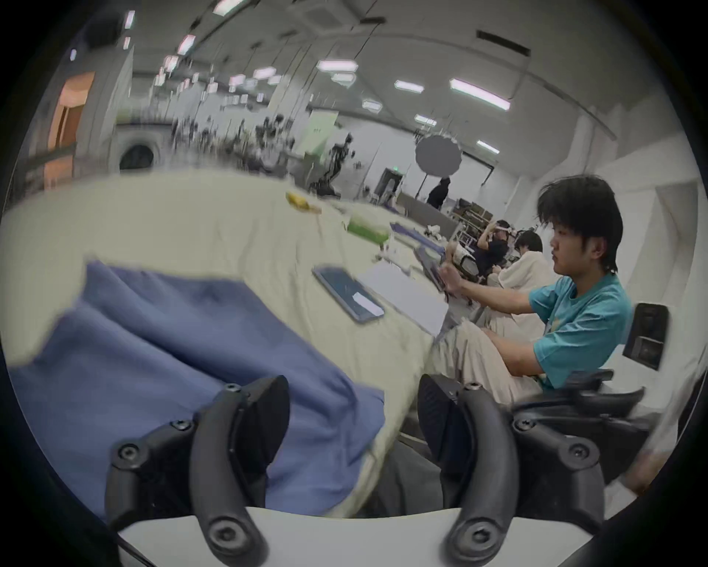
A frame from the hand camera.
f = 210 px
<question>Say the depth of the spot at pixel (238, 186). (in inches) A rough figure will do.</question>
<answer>~28 in</answer>
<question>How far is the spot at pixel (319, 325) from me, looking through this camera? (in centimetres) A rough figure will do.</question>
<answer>~30 cm</answer>
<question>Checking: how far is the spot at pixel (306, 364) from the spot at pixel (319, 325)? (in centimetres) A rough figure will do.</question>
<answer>~9 cm</answer>
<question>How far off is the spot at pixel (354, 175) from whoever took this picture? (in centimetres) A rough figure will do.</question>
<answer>~466 cm</answer>
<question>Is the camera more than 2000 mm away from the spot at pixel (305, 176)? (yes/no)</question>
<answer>Yes</answer>
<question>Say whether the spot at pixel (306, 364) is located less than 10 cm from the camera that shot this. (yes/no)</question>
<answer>No</answer>
